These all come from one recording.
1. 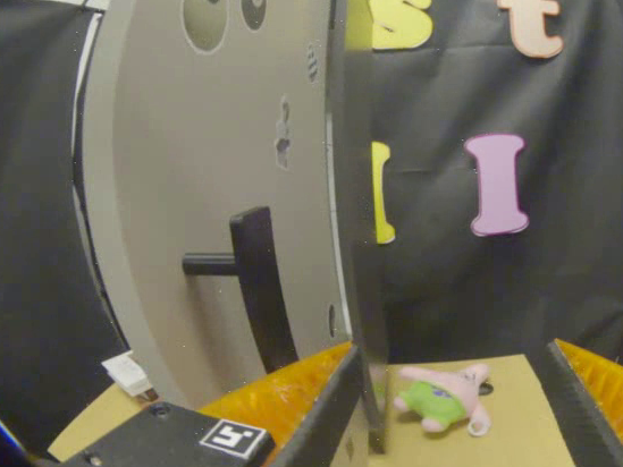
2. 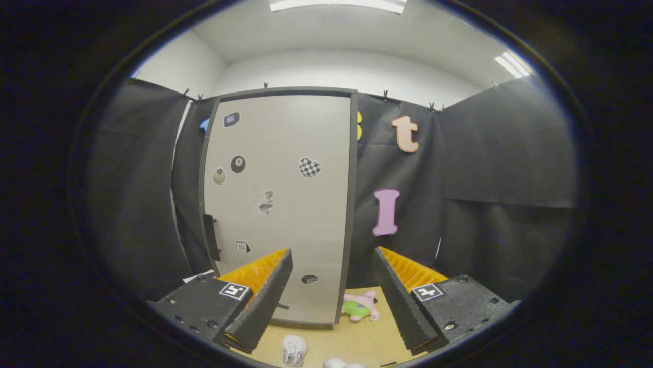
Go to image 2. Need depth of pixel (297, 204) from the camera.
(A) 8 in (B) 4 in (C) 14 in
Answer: C
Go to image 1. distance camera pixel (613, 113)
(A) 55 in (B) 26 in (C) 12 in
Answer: B
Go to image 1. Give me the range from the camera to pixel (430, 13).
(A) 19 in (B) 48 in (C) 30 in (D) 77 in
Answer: C
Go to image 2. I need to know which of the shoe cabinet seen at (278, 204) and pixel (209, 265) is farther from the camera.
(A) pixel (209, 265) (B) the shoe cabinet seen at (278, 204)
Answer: A
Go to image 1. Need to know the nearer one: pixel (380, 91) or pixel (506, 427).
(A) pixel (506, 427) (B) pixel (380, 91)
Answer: A
